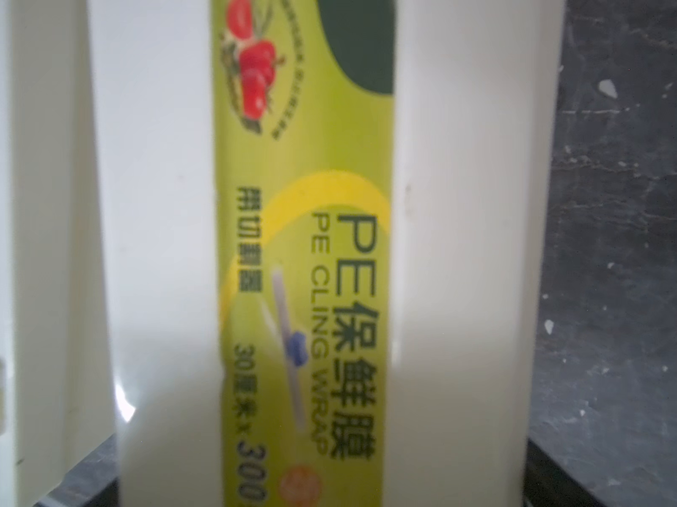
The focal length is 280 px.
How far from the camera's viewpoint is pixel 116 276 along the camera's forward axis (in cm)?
5.6

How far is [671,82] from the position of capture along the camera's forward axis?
11.5 cm

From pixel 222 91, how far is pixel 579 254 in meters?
0.162

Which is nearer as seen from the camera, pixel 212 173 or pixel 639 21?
pixel 212 173

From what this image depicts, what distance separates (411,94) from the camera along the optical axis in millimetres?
51

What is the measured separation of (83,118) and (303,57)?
0.397ft

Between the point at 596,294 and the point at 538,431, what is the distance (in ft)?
0.246

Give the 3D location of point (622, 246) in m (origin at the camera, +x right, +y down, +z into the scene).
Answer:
(0.134, -0.003, 0.127)

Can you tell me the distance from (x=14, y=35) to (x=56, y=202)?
0.053 meters

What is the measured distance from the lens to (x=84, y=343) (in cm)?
14.7

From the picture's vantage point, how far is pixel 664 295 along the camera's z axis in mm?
126

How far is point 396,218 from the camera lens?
53 millimetres

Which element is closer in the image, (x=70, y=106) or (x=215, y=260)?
(x=215, y=260)

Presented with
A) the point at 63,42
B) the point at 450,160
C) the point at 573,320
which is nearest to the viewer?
the point at 450,160

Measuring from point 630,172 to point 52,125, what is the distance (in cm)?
24.0

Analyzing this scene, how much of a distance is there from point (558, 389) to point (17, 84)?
256 millimetres

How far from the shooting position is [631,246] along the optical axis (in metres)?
0.126

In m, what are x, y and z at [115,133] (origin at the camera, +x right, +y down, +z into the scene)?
(-0.040, -0.020, 0.053)

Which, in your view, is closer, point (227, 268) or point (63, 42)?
point (227, 268)

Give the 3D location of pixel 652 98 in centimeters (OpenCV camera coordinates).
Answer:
(13.7, -6.3, 11.7)

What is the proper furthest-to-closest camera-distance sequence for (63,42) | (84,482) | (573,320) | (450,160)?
(84,482), (573,320), (63,42), (450,160)

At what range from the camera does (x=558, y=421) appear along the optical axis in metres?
0.145

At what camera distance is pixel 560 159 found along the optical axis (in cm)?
12.8
